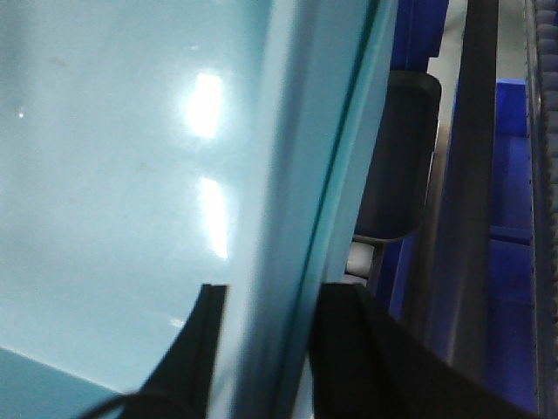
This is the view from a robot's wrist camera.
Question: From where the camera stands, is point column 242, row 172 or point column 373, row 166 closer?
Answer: point column 242, row 172

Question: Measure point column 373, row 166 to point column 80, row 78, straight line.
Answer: 29 cm

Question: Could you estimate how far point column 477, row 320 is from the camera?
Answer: 30 cm

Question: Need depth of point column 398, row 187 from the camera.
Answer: 41 cm

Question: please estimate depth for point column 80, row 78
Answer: 20 cm

